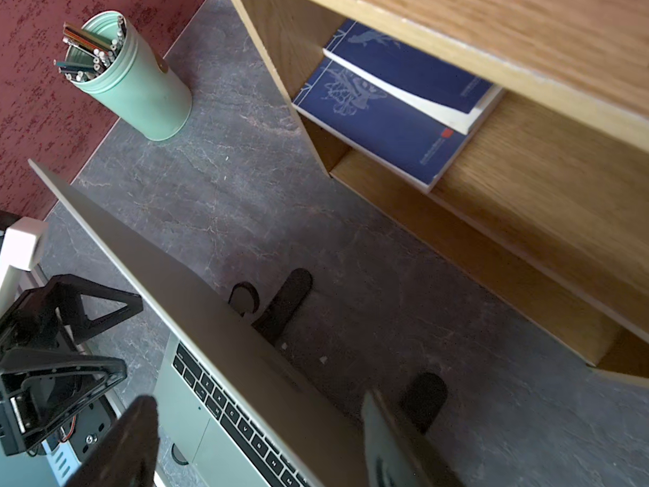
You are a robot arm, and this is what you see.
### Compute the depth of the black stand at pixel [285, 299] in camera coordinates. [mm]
Roughly 454 millimeters from the viewpoint.

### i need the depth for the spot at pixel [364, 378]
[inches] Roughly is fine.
I'd estimate 17 inches.

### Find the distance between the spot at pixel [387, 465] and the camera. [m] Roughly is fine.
It's about 0.08 meters away.

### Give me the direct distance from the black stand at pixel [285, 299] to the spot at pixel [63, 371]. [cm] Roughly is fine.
About 26 centimeters, straight-line.

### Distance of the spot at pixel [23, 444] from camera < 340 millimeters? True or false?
true

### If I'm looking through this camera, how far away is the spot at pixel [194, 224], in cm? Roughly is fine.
Depth: 51 centimeters.

